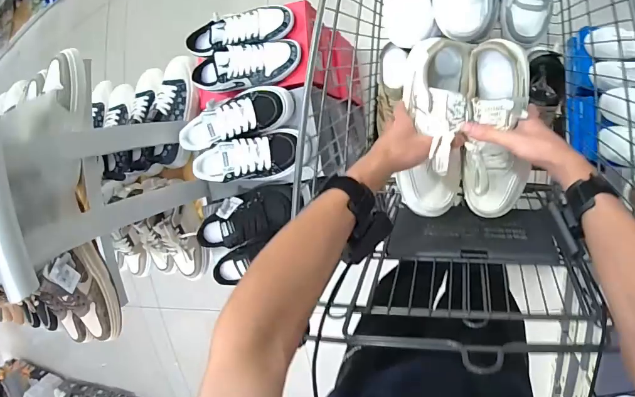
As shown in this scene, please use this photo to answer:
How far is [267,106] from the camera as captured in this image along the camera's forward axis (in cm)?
83.7

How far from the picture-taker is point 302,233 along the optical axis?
0.34 metres

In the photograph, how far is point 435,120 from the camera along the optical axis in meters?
0.48

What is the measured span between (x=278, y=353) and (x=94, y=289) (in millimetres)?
542

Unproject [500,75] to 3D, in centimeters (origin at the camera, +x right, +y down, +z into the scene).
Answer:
(24.3, -18.3, 48.1)

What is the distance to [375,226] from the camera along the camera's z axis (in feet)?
1.44

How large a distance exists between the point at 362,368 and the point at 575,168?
42.4 cm

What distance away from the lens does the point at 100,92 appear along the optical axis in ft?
3.58

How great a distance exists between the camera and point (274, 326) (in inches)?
11.82

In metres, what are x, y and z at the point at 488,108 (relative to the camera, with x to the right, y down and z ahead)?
(0.208, -0.121, 0.447)

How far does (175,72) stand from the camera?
95.1 centimetres

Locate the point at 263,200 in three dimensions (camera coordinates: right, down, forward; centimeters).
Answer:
(-12.4, 0.3, 87.7)

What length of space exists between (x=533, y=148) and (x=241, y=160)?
1.989ft

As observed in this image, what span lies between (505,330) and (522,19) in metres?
0.61

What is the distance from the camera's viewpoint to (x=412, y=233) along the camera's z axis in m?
0.60

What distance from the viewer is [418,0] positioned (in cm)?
63.9
